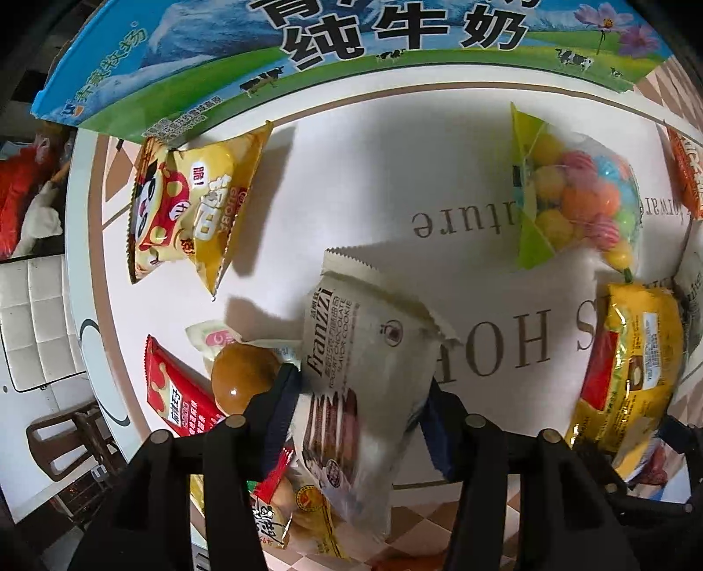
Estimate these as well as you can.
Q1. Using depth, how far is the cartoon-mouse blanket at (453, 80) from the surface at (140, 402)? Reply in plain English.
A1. There isn't a cartoon-mouse blanket in this view.

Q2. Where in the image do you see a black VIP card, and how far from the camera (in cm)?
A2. I can't find the black VIP card in this picture.

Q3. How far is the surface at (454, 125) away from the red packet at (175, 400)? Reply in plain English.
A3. Around 23.6 cm, point to point.

